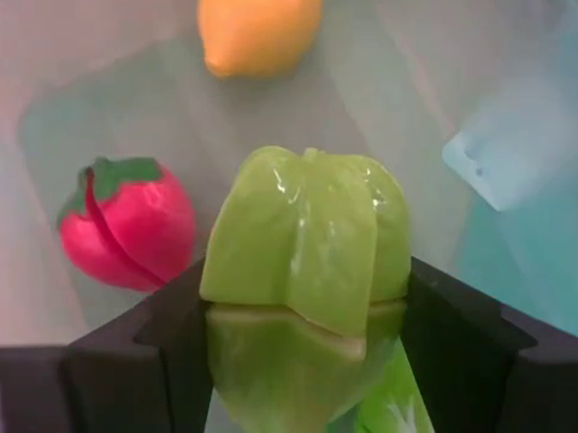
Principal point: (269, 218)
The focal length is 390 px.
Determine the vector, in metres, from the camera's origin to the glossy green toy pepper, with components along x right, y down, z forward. (0.007, 0.006, 0.079)
